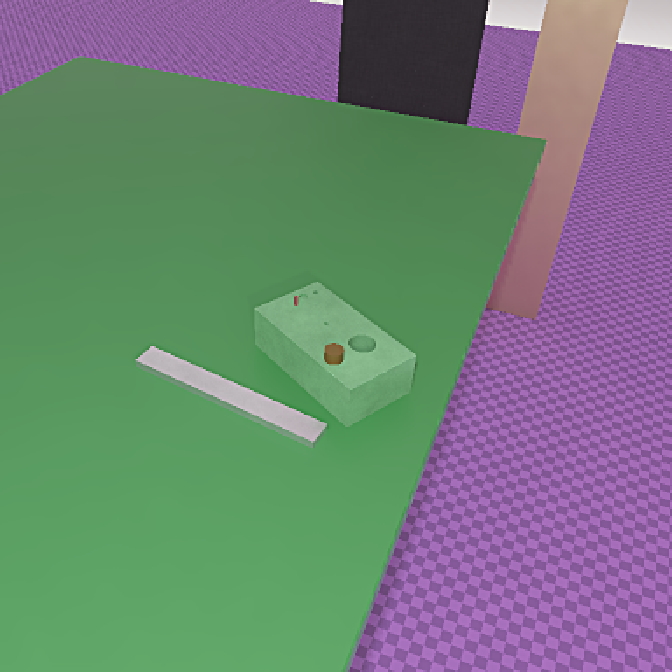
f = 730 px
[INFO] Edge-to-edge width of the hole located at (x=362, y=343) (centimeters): 3.1
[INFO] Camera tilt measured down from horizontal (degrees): 39
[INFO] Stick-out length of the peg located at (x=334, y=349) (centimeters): 1.3
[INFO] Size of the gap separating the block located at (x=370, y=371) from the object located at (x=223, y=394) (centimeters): 2.0
